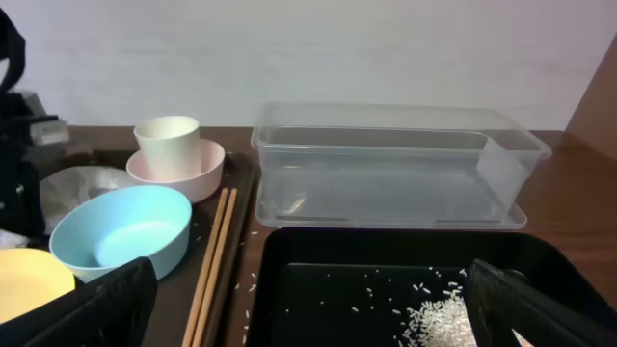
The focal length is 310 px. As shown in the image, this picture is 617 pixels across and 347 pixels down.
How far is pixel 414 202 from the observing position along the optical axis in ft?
1.311

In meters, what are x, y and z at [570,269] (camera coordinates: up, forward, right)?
(-0.084, 0.266, 0.227)

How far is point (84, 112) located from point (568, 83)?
36.77 inches

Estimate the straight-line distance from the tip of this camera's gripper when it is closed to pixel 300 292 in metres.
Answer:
0.207

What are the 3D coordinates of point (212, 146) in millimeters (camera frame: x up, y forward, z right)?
(35, 440, -131)

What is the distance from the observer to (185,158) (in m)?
0.381

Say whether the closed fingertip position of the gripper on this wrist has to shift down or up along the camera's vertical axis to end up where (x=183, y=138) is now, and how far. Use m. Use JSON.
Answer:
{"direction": "up", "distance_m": 0.074}

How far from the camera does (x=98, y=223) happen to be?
322mm

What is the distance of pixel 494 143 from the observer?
0.416 meters

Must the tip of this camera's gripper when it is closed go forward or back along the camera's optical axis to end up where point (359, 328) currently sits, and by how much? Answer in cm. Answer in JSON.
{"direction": "forward", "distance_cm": 16.3}

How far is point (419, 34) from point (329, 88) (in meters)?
0.181

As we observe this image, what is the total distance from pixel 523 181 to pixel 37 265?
50.9cm

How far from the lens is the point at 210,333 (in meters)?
0.246

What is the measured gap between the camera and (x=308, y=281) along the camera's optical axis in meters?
0.297

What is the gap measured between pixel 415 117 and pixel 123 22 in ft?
1.780

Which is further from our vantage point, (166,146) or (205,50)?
(205,50)

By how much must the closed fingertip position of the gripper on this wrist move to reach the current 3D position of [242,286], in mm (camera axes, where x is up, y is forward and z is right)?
(-73, 198, -59)

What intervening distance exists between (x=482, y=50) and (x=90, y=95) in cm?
72.9

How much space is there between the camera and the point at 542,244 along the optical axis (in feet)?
0.954

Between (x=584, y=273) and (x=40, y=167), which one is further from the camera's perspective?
(x=40, y=167)

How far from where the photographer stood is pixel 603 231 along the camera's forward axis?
1.218ft

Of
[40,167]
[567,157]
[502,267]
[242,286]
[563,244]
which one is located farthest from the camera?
[567,157]

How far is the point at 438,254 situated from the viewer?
30.9cm

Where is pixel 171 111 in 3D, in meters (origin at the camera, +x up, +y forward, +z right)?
(0.117, 0.604, -0.260)

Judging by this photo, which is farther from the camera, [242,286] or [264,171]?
[264,171]

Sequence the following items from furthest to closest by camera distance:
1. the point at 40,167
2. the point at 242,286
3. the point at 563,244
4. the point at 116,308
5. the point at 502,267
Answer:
the point at 40,167 → the point at 563,244 → the point at 502,267 → the point at 242,286 → the point at 116,308

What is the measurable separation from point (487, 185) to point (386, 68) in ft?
0.897
